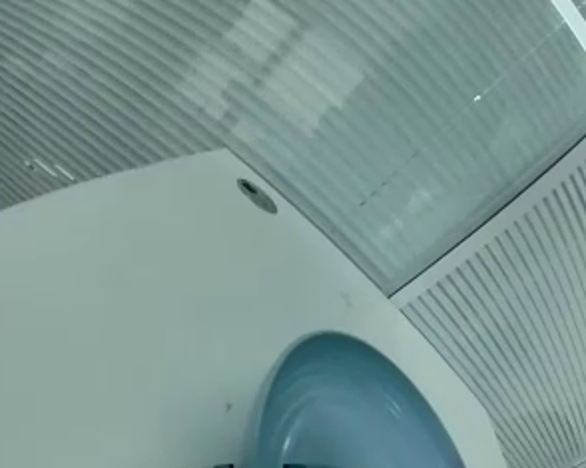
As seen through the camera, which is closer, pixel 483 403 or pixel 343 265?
pixel 343 265

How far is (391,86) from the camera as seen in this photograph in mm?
465

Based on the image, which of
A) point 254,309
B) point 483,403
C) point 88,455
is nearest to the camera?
point 88,455

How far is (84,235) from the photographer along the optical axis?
146 millimetres

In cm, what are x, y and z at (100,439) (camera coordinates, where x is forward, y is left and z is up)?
(7.9, 7.1, -7.1)

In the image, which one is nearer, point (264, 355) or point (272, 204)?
point (264, 355)

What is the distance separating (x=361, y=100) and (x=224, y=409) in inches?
18.79

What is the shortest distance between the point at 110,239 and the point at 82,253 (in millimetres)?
24

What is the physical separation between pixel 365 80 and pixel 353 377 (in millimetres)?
441

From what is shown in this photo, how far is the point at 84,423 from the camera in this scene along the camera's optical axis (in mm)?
79

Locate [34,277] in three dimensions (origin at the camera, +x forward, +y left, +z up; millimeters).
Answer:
(106, 113, -12)

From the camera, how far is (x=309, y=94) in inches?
18.99

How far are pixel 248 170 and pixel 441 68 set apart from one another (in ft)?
1.103

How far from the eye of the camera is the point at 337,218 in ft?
1.758

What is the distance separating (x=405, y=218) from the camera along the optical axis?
524 mm

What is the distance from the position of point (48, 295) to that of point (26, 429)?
2.37 inches

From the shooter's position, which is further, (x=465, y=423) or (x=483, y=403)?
(x=483, y=403)

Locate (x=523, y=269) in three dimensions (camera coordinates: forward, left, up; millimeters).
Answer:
(522, -447, -44)

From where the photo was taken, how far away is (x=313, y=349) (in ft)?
0.556

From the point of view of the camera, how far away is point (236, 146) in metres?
0.517

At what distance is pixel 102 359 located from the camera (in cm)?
10.4

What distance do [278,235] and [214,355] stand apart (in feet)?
0.710

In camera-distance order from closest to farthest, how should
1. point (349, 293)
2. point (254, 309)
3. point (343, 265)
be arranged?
point (254, 309)
point (349, 293)
point (343, 265)
